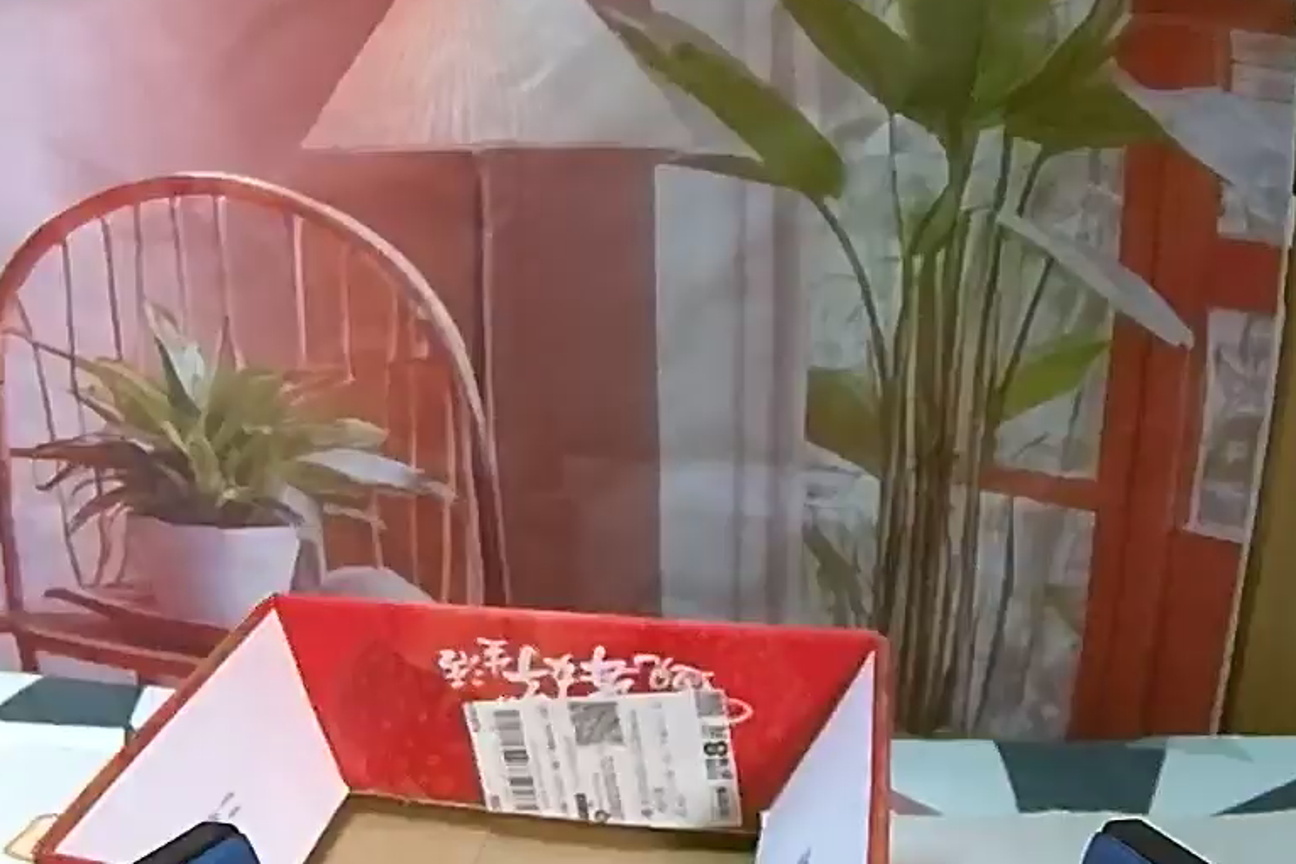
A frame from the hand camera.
**How much length does the white barcode label have (inches)? No need to be exact. Number only.**
5

